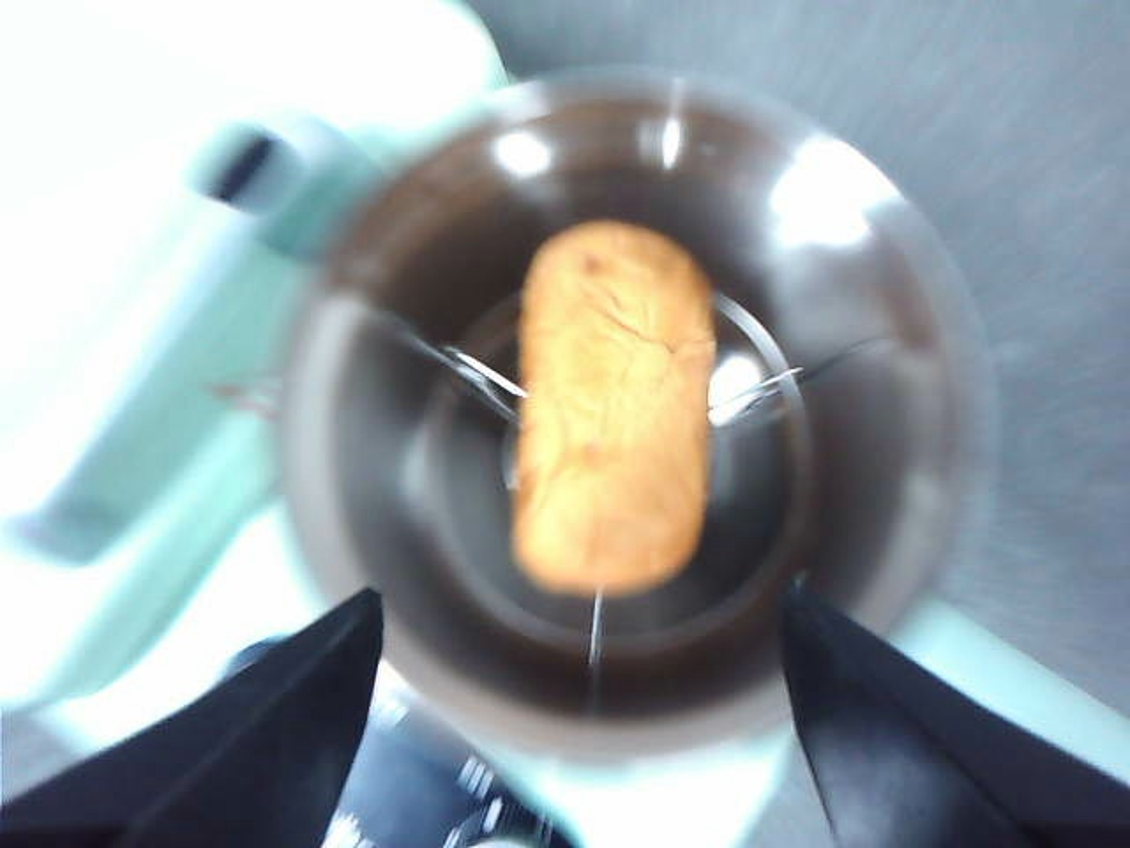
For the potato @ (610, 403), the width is 1.6 inches.
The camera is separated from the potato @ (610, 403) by 6.8 inches.
